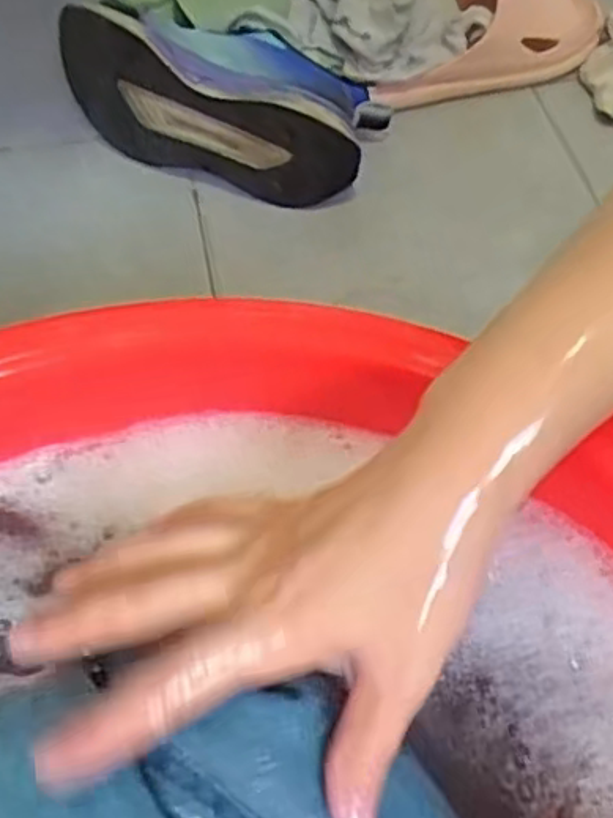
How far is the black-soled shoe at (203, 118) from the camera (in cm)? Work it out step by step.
Opposite edges: (59, 20), (388, 124)
Physical span across the line of sight ≈ 25.8 cm
Span in the image = √((388 − 59)² + (124 − 20)²) = 345 px
Focal length ≈ 880 px
Distance from the camera = focal length × physical span / span in the image = 880 × 25.8 / 345 = 65.8 cm
